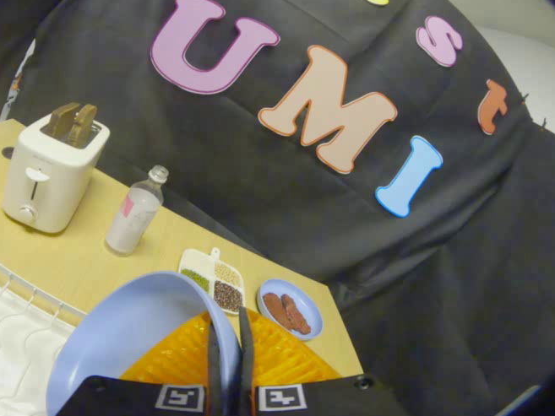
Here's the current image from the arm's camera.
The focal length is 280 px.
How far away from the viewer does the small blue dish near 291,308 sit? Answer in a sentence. The small blue dish near 291,308 has a depth from the camera of 602 millimeters.
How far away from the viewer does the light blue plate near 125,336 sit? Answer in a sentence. The light blue plate near 125,336 has a depth from the camera of 189 millimeters.
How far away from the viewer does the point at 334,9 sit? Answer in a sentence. The point at 334,9 has a depth from the camera of 581 millimeters.
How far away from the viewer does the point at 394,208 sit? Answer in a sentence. The point at 394,208 has a depth from the camera of 878 millimeters.
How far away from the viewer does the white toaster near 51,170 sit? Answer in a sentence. The white toaster near 51,170 has a depth from the camera of 296 millimeters.
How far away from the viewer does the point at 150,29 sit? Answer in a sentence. The point at 150,29 has a depth from the camera of 535 millimeters.
